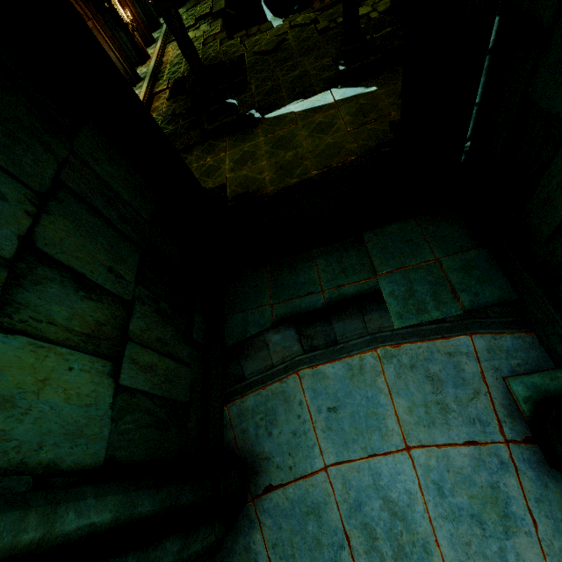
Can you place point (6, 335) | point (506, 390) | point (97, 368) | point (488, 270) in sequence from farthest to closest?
point (488, 270) → point (506, 390) → point (97, 368) → point (6, 335)

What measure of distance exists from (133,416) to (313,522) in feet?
6.77

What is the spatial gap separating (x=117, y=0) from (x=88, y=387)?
964 inches

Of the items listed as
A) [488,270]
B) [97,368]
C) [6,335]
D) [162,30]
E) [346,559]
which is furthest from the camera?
[162,30]

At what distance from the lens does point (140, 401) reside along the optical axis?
104 inches

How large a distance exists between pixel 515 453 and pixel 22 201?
4.68 metres

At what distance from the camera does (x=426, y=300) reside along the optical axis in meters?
3.54

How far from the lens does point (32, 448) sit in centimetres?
175

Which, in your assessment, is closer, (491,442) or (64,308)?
(64,308)

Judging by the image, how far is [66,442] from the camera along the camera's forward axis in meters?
1.94

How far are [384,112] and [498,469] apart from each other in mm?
7185

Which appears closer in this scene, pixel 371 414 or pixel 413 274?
pixel 371 414

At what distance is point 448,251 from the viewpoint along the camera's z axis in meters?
3.75

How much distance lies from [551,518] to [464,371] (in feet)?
4.12

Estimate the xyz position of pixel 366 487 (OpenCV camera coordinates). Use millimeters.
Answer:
(862, 2083, 2830)

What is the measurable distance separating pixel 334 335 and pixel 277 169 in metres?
4.93

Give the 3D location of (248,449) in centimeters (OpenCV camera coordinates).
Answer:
(-39, 201, 336)

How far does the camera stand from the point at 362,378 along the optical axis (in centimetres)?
334

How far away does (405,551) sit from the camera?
8.27 feet

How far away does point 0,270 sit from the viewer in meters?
1.84

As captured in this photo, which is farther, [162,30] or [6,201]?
[162,30]

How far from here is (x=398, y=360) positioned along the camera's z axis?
3318 mm

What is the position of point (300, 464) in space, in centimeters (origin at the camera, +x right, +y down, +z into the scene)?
(22, 203, 312)
